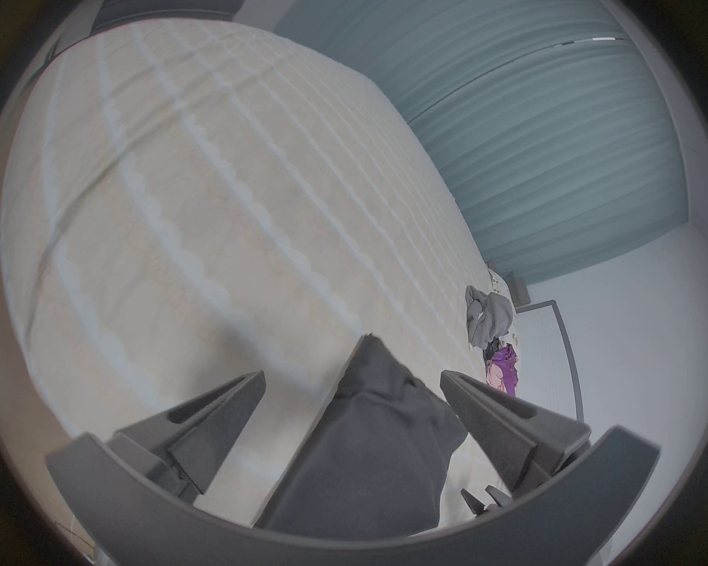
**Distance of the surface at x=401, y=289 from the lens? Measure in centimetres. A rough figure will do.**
29 centimetres

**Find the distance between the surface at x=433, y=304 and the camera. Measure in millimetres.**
353 millimetres

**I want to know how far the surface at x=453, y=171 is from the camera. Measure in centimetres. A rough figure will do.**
119 centimetres

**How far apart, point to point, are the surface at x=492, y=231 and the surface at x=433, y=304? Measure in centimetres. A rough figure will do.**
146 centimetres

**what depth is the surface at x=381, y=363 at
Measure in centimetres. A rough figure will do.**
18 centimetres

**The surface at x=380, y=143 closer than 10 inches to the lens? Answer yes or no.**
no

